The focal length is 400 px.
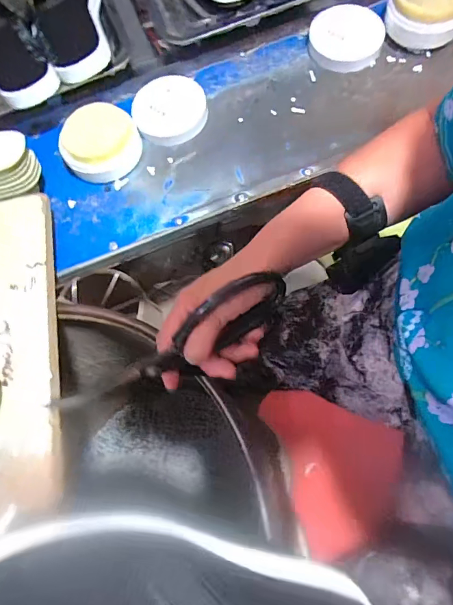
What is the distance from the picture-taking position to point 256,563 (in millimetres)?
264

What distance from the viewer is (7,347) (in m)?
0.418

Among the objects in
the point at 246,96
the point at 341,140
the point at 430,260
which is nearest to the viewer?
the point at 430,260

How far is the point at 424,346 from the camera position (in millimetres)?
247

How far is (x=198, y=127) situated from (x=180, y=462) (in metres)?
0.704

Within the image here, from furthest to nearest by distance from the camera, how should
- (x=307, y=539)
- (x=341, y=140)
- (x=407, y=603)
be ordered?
(x=341, y=140)
(x=307, y=539)
(x=407, y=603)

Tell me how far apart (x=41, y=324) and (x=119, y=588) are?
27.4cm

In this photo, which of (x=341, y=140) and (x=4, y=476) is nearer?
(x=4, y=476)

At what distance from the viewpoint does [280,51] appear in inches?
22.94

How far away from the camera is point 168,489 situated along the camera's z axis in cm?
87.4

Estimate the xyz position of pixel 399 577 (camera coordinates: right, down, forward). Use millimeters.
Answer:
(164, 259, 378)

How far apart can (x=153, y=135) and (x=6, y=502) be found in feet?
1.480

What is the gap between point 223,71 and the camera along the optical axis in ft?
1.903

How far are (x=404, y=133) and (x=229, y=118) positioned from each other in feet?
1.006

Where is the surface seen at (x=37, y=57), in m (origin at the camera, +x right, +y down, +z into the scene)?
(-0.233, -0.303, 0.488)

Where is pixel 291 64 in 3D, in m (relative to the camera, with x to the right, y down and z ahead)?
(0.096, -0.351, 0.570)

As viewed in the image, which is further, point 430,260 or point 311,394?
point 311,394

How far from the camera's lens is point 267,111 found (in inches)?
21.77

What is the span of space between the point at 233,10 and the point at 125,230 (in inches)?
14.21

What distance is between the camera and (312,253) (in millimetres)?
321

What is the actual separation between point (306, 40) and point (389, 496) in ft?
2.031

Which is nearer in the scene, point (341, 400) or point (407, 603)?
point (407, 603)

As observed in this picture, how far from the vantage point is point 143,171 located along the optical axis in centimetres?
54.0
